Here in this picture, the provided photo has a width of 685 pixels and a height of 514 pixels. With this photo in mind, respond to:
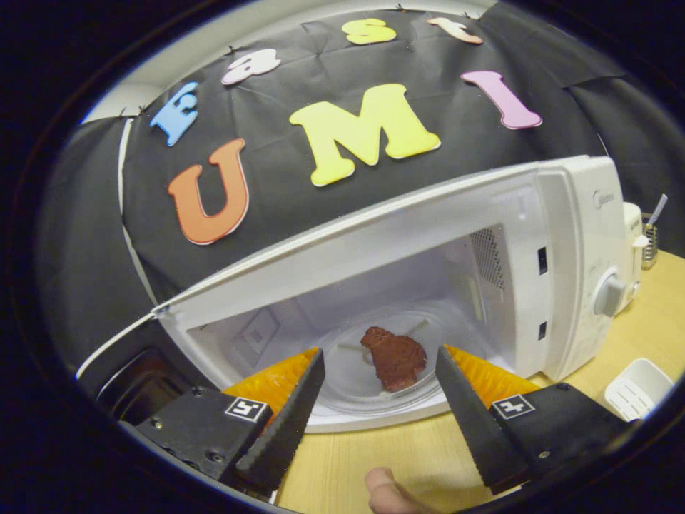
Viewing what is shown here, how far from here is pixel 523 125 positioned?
1.390 ft

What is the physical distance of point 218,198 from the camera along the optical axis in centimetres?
57.5

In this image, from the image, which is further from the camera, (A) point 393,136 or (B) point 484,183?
(A) point 393,136

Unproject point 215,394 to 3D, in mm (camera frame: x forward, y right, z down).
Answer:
(70, -58, 65)

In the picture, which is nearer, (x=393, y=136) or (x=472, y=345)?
(x=472, y=345)

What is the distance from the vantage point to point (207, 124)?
20.42 inches

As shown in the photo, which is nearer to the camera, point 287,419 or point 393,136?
point 287,419

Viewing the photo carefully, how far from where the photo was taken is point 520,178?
0.113m

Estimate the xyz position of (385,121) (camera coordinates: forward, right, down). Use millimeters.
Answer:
(516, 104, -422)

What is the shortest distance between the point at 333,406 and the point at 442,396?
129 millimetres

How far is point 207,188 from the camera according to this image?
1.862ft

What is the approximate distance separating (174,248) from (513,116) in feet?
3.851

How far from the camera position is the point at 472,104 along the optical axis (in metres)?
0.452

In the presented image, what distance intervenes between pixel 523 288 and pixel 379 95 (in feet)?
2.204

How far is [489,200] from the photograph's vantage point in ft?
0.402

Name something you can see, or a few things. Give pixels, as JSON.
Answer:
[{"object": "glass turntable", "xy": [354, 389]}, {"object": "wooden tabletop", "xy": [368, 449]}, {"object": "open white microwave oven", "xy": [575, 272]}]

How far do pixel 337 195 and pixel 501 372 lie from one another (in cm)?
54.9

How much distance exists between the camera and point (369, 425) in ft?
0.646
